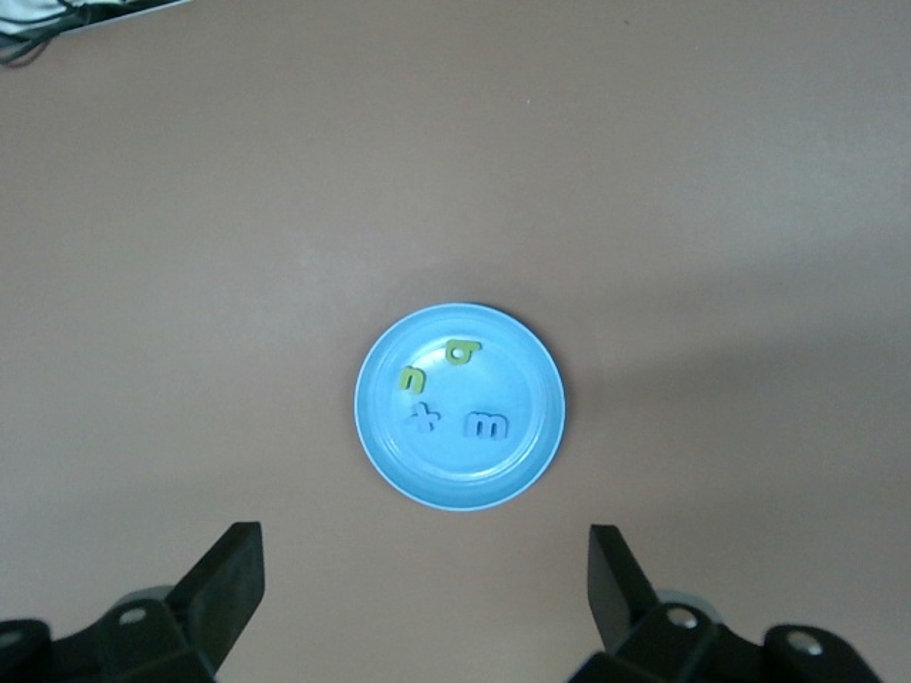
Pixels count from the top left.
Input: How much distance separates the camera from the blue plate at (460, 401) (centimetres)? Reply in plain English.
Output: The blue plate at (460, 401) is at a depth of 54.2 centimetres.
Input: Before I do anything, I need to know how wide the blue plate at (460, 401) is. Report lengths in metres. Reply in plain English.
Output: The physical width of the blue plate at (460, 401) comes out to 0.200 metres.
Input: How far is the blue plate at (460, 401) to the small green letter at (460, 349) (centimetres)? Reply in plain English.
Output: The real-world distance between the blue plate at (460, 401) and the small green letter at (460, 349) is approximately 5.2 centimetres.
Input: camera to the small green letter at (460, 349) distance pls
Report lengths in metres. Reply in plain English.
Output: In camera coordinates, the small green letter at (460, 349) has a depth of 0.537 metres.
